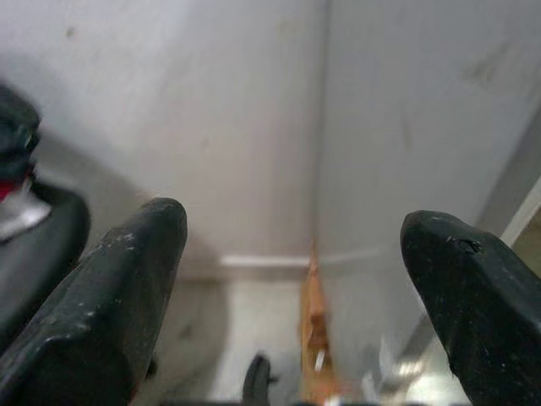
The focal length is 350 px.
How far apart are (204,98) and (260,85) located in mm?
105

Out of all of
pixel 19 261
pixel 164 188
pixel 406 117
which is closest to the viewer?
pixel 406 117

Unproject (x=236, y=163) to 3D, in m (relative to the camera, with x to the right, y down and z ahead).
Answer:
(-0.072, -0.081, 0.712)

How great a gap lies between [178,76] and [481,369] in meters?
0.609

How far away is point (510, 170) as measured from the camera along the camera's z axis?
0.141 m

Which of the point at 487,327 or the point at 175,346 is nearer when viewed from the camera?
the point at 487,327

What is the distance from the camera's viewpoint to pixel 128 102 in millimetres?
624

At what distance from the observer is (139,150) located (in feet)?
2.288

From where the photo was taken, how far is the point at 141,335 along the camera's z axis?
0.070 meters

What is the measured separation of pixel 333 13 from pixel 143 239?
0.510m

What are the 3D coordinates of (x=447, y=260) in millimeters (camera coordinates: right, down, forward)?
(41, 13, 78)

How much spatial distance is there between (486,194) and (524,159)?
0.082ft

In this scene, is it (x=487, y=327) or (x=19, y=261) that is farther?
(x=19, y=261)

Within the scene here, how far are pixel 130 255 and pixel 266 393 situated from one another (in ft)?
2.673

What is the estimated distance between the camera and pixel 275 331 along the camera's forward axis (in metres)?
0.857

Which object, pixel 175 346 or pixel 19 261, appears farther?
pixel 175 346

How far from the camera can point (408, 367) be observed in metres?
0.280

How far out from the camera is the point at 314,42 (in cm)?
53.3

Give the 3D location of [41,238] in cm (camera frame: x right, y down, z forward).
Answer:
(-32.9, 5.2, 49.2)

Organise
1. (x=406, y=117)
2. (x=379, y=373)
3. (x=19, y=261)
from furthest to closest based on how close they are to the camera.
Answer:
1. (x=19, y=261)
2. (x=379, y=373)
3. (x=406, y=117)

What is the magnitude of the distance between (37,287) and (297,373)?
574 millimetres

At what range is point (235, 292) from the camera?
93.4 cm

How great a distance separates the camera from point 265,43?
54.0cm
